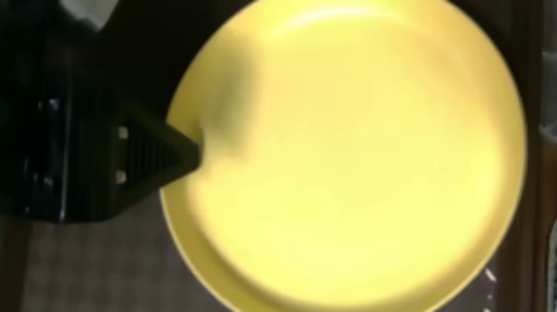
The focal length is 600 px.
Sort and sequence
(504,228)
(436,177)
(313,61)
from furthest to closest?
(313,61), (436,177), (504,228)

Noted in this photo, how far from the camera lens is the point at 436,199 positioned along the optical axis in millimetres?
292

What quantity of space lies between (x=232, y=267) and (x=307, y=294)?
0.144 ft

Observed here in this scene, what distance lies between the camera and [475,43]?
299 mm

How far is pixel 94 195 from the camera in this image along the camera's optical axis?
9.60 inches

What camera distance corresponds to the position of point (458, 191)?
0.290 metres

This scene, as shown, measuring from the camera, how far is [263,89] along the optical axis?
1.098ft

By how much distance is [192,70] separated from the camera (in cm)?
34.1

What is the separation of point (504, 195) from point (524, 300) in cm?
4.9

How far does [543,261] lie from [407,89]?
0.106 meters

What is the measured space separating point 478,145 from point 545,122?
0.033 m

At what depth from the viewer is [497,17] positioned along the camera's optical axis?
0.999 ft

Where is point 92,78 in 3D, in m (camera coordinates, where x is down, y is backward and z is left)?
(-0.032, -0.247, 0.076)

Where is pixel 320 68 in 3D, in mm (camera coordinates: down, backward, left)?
(-47, -326, -23)

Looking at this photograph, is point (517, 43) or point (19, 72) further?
point (517, 43)

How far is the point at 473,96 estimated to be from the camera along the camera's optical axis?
290 mm

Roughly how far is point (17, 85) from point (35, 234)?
152 mm

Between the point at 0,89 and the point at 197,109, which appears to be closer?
the point at 0,89

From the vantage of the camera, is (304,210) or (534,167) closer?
(534,167)

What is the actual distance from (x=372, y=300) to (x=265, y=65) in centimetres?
14.1

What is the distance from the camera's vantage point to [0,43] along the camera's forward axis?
239 millimetres

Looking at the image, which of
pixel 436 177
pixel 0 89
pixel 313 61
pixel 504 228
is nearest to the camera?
pixel 0 89

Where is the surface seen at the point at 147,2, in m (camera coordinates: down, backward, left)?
(-0.094, -0.373, 0.080)
